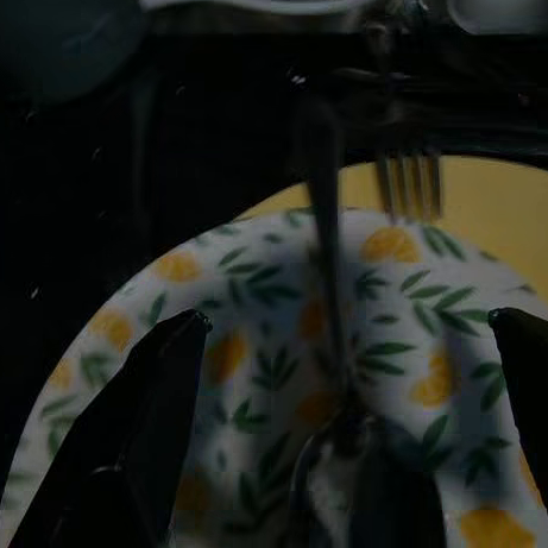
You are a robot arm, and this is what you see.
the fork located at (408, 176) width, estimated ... 2.0 centimetres.
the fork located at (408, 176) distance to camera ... 16.1 centimetres.
